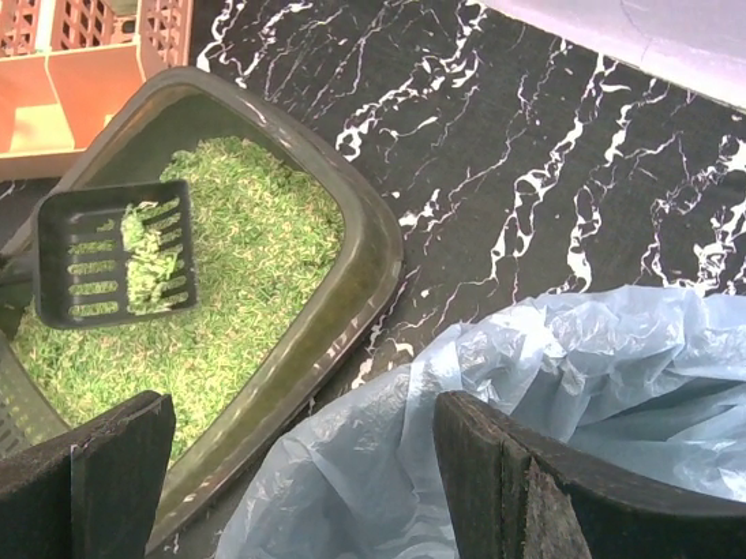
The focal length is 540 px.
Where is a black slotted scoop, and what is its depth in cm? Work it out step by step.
Position in the image: (112, 244)
Edge pixels: (37, 262), (191, 248)
Size in pixels = √((191 − 37)² + (262 − 248)²) = 155 px
Physical size ≈ 10.5 cm
Distance = focal length × physical size / size in pixels = 540 × 10.5 / 155 = 36.6 cm
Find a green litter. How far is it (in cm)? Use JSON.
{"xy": [266, 224], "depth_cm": 45.9}
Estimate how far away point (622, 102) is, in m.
0.441
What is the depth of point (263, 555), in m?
0.154
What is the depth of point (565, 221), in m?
0.429
